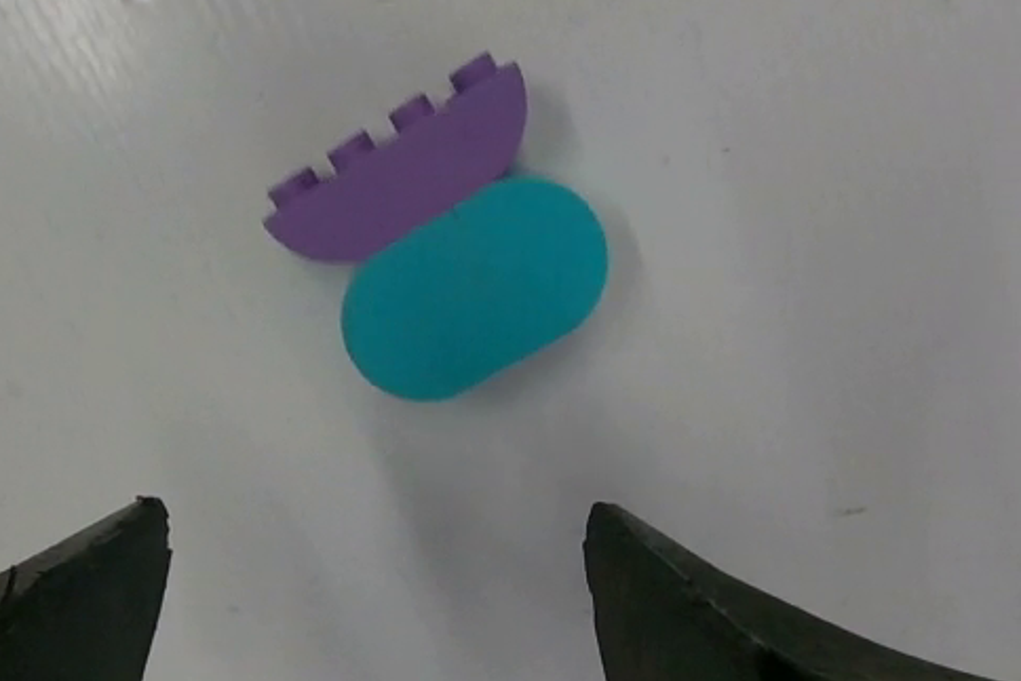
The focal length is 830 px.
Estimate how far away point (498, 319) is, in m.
0.188
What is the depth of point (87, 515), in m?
0.244
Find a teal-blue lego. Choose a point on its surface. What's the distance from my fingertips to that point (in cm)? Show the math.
Where the fingertips would meet: at (373, 518), depth: about 14.9 cm
Teal-blue lego: at (501, 277), depth: about 18.4 cm
Forward = object depth - fingertip depth = 18.4 - 14.9 = 3.5 cm
Right of the fingertips: about 2.7 cm
Down from the fingertips: about -4.9 cm
Total distance = sqrt(forward^2 + right^2 + down^2) = sqrt(3.5^2 + 2.7^2 + (-4.9)^2) = 6.6 cm
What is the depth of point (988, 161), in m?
0.204
